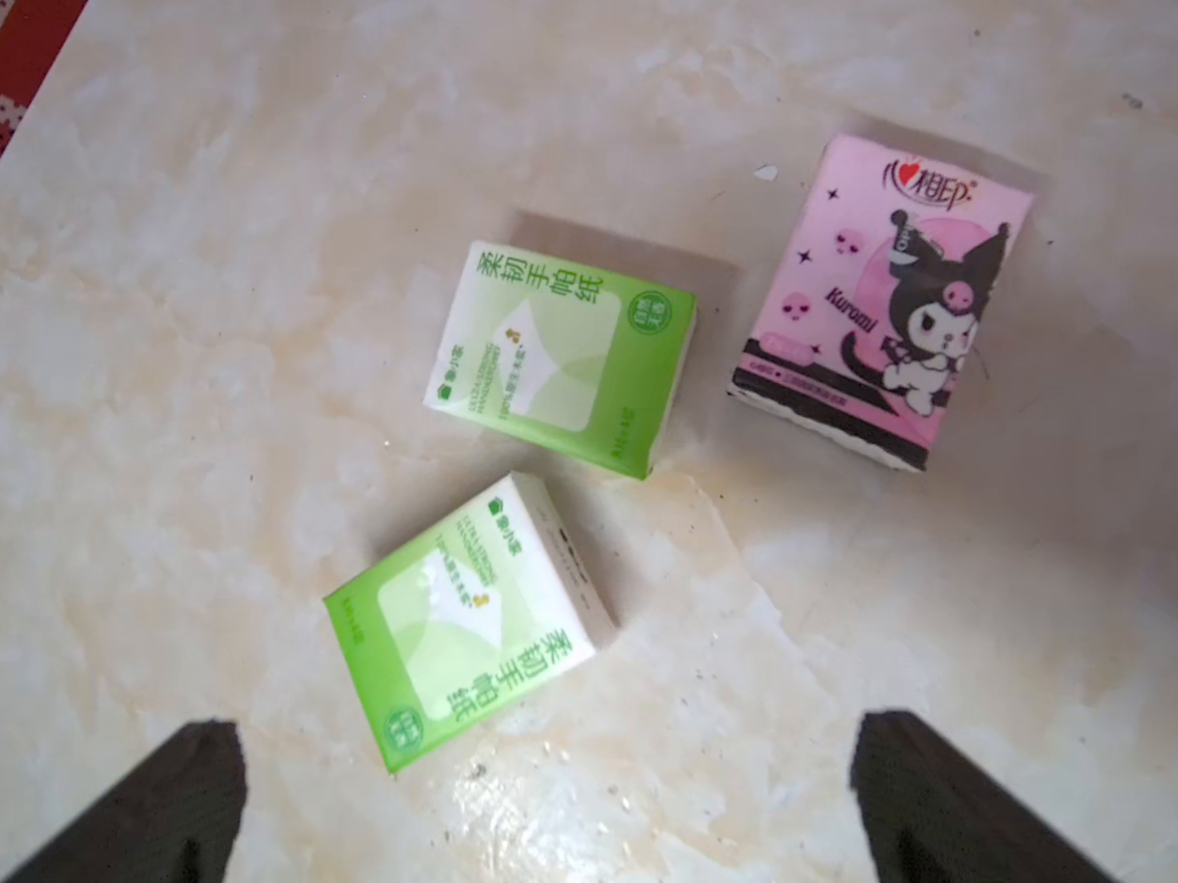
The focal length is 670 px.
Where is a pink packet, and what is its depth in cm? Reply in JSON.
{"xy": [885, 298], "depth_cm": 17.3}
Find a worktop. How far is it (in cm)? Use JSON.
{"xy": [1129, 734], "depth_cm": 16.7}
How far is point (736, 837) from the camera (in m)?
0.189
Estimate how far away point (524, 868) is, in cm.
20.4
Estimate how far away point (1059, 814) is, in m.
0.169
